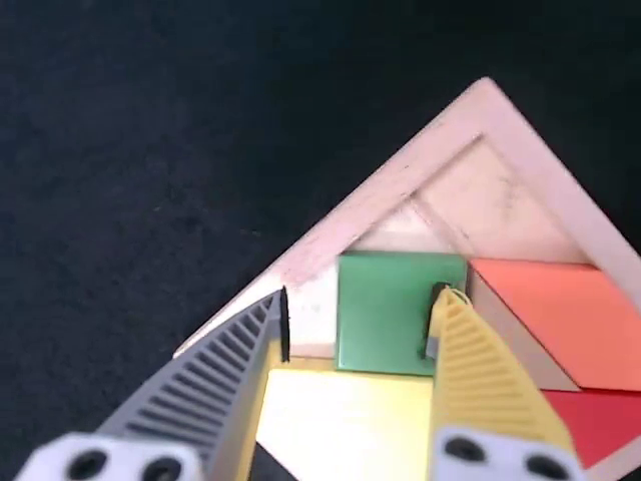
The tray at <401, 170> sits 12 centimetres from the camera.
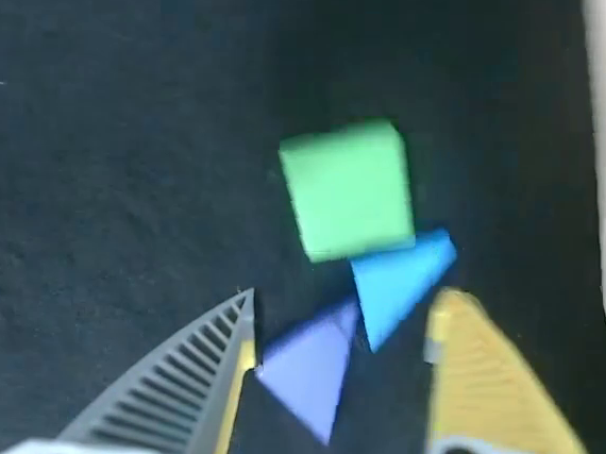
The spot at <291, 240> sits 16 centimetres from the camera.
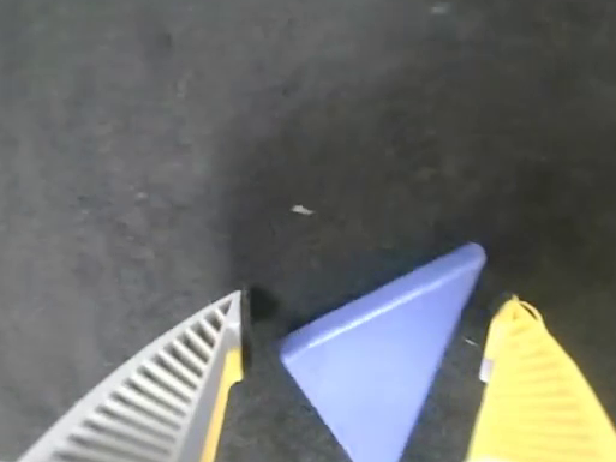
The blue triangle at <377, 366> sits 12 centimetres from the camera.
